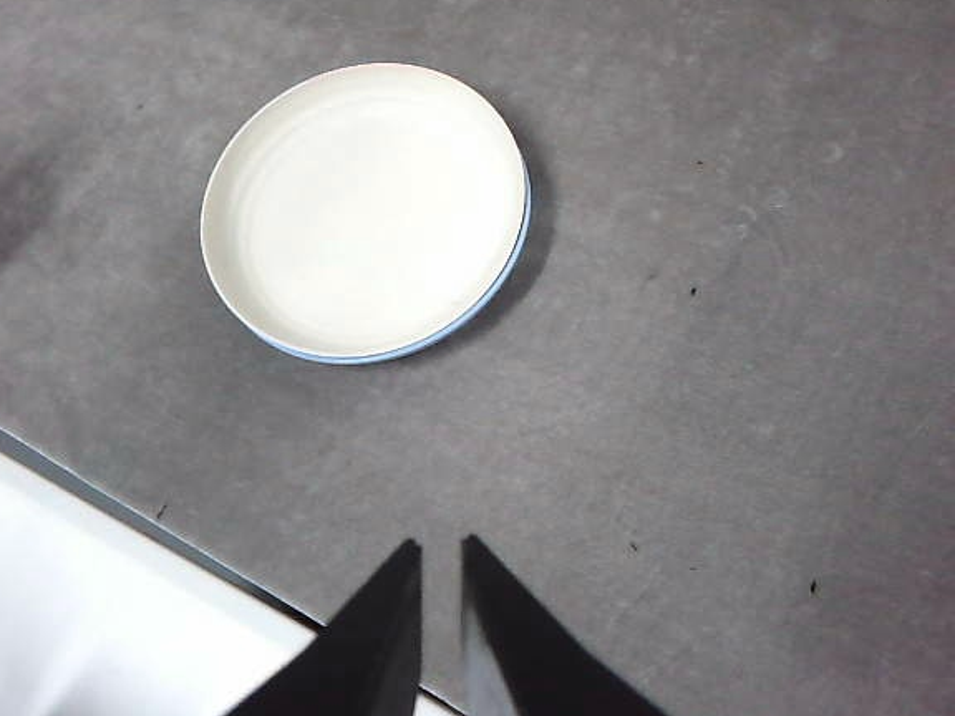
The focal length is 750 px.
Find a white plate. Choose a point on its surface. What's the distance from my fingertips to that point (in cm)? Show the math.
Where the fingertips would meet: pixel (443, 563), depth ~ 12.3 cm
White plate: pixel (363, 219), depth ~ 47.6 cm
Ahead = object depth - fingertip depth = 47.6 - 12.3 = 35.3 cm
Right of the fingertips ~ -4.8 cm
Down from the fingertips ~ -13.5 cm
Total distance = sqrt(ahead**2 + right**2 + down**2) = sqrt(35.3**2 + (-4.8)**2 + (-13.5)**2) = 38.1 cm
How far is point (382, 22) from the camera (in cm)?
55.5
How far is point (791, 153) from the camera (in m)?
0.44
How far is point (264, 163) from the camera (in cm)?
50.0
